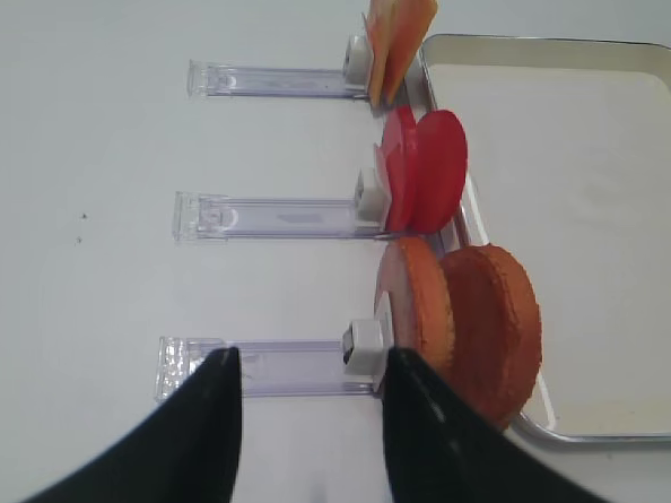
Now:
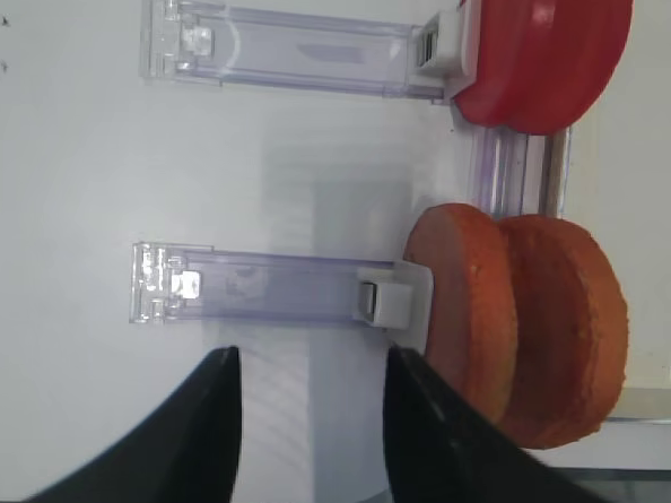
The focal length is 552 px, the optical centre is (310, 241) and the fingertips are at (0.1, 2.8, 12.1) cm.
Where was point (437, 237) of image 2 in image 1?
[387, 268]
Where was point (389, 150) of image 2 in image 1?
[349, 269]
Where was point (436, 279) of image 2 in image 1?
[391, 298]
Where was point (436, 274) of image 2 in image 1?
[391, 294]
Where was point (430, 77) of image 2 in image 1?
[369, 221]
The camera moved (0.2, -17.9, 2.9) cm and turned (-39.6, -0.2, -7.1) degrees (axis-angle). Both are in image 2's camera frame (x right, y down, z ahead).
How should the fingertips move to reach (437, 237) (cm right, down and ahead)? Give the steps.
Match in image 1: (387, 268)
Lens distortion: small
Without the rotation = (387, 268) rotated by (39.6, 0.2, 7.1) degrees = (431, -157)
Disparity in y = -157 - 237 = -394 px
Pixels from centre = -157 - 241 = -398 px
Depth = (focal length · move down - pixels from centre · move ahead) / disparity = (552 · (-17.9) - (-398) · 2.9) / (-394) = (-9880.8 - (-1154.2)) / (-394) = -8726.6 / (-394) = 22.1 cm
Right of the camera = (x - centre x) · depth / focal length = (437 - 310) · 22.1 / 552 = 5.1 cm
Down from the camera = (y - centre y) · depth / focal length = (237 - 241) · 22.1 / 552 = -0.2 cm
From the fingertips = (right, down, depth) - fingertips = (5.1, -0.2, 22.1) - (0.1, 2.8, 12.1) = (5.0, -3.0, 10.0) cm
Would the fingertips close on that exact spot? no
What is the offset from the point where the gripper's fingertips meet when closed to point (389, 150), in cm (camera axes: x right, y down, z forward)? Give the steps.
Match in image 1: (349, 269)
Lens distortion: small
Without the rotation = (349, 269) rotated by (39.6, 0.2, 7.1) degrees = (384, -162)
Disparity in y = -162 - 150 = -312 px
Pixels from centre = -162 - 241 = -403 px
Depth = (focal length · move down - pixels from centre · move ahead) / disparity = (552 · (-17.9) - (-403) · 2.9) / (-312) = (-9880.8 - (-1168.7)) / (-312) = -8712.1 / (-312) = 27.9 cm
Right of the camera = (x - centre x) · depth / focal length = (389 - 310) · 27.9 / 552 = 4.0 cm
Down from the camera = (y - centre y) · depth / focal length = (150 - 241) · 27.9 / 552 = -4.6 cm
From the fingertips = (right, down, depth) - fingertips = (4.0, -4.6, 27.9) - (0.1, 2.8, 12.1) = (3.9, -7.4, 15.8) cm
Would the fingertips close on that exact spot? no
